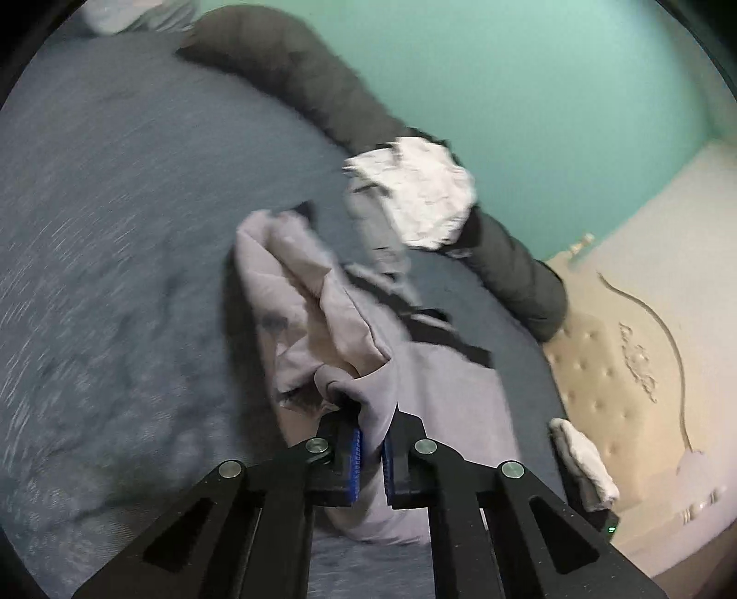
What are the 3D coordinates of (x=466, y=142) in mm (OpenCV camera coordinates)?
(368, -640, 877)

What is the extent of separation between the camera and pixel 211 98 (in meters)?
0.32

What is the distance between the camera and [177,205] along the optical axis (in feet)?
0.66

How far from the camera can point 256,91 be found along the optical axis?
0.44 meters

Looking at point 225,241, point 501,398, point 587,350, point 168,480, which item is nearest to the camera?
point 168,480

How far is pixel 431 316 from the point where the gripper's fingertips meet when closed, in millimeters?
300

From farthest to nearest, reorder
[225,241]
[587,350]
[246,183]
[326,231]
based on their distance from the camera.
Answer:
[587,350], [326,231], [246,183], [225,241]

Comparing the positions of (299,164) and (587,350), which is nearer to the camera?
(299,164)

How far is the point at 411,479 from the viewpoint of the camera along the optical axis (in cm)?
6.9

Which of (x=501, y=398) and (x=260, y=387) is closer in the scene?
(x=260, y=387)

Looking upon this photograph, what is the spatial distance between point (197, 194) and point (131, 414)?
0.21m

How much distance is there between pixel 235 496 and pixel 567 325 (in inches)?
50.72

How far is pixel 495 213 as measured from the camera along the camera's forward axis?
1.11m

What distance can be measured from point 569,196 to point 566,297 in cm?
48.8

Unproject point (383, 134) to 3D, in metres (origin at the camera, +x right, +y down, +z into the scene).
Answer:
(0.038, -0.442, 0.601)

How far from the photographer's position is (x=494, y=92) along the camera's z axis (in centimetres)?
71.1

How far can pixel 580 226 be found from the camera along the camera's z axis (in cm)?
112.3

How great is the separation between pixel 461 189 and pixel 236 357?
2.329ft

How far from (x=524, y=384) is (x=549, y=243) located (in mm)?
911

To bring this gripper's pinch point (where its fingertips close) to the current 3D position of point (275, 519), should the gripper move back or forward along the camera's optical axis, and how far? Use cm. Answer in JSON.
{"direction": "back", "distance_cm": 8.2}

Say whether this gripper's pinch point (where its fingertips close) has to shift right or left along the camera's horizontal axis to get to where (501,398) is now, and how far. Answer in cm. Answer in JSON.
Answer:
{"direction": "right", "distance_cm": 22.8}

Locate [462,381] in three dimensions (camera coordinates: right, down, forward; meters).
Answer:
(0.133, 0.094, 0.379)

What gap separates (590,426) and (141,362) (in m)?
1.21

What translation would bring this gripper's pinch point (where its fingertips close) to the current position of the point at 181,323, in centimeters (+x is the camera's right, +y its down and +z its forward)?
(-12.7, -2.9, 3.4)

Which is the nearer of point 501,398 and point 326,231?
point 326,231

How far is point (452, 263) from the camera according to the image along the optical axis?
2.564ft

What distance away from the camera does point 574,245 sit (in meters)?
1.18
